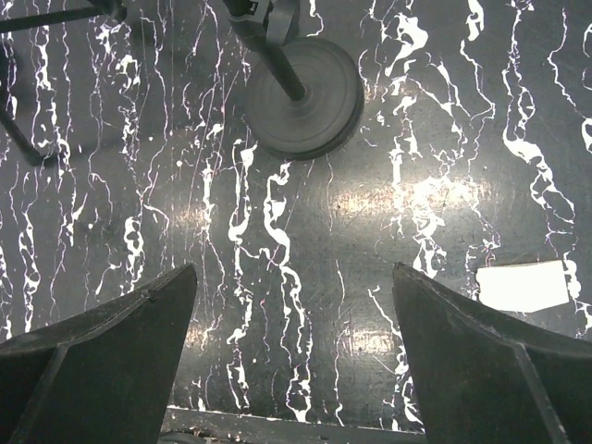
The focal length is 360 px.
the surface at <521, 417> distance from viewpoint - 65 mm.
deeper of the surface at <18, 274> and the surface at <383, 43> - The surface at <18, 274>.
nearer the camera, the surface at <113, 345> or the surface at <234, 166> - The surface at <113, 345>.
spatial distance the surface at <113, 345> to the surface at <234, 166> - 300 mm.
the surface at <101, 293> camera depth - 411 mm.
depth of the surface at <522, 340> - 72 mm.
